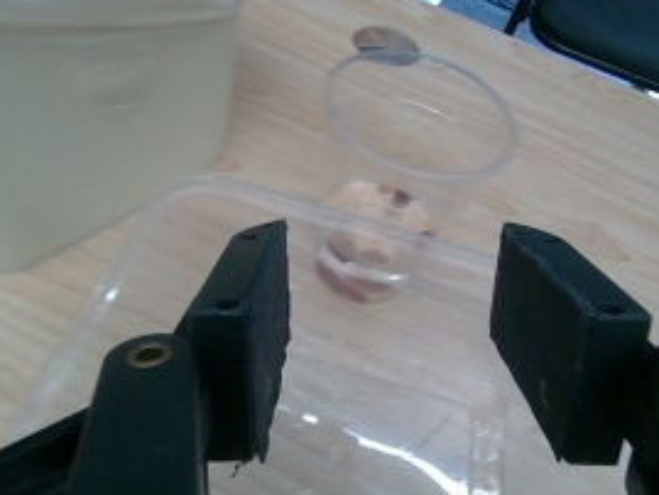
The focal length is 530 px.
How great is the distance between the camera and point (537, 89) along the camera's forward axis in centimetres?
38.0

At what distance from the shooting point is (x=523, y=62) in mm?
397

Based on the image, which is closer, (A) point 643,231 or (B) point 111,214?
(B) point 111,214

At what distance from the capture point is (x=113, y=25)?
0.17 m

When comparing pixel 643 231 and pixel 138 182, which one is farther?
pixel 643 231

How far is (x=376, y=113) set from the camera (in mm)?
327

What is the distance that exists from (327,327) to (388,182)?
0.07m

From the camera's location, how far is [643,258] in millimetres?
295

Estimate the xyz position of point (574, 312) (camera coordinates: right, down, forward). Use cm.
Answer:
(3.5, 0.9, 7.4)

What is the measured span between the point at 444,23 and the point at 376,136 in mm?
158

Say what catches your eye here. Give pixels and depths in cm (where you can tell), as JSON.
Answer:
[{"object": "cream tub", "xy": [30, 109], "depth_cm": 17.4}, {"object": "clear cup", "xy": [415, 170]}]

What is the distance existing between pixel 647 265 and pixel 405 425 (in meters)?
0.18

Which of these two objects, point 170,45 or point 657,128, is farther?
point 657,128

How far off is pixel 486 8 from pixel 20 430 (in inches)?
70.60

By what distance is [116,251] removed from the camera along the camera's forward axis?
24.0 centimetres

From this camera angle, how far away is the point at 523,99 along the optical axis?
368 mm

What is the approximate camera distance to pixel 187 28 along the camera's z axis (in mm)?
197

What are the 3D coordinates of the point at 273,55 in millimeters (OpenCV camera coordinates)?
(-36, -126, 347)
